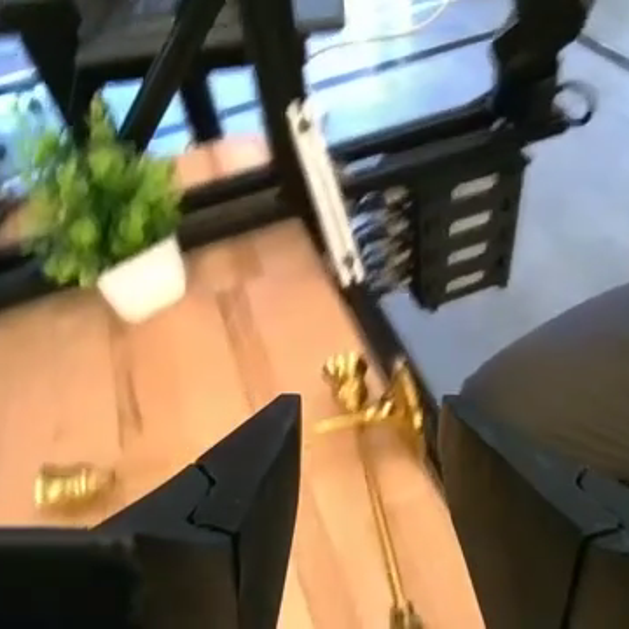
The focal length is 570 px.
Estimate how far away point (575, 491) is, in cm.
6.8
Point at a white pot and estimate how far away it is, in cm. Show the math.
Position in the image: (142, 285)
Endpoints: (110, 303), (184, 263)
Span in pixels = sqrt((184 - 110)^2 + (303 - 263)^2) = 84 px
Real span: about 6.6 cm
Depth = focal length * real span / span in pixels = 570 * 6.6 / 84 = 44.8 cm
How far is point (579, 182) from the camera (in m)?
1.85
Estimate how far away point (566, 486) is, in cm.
6.9
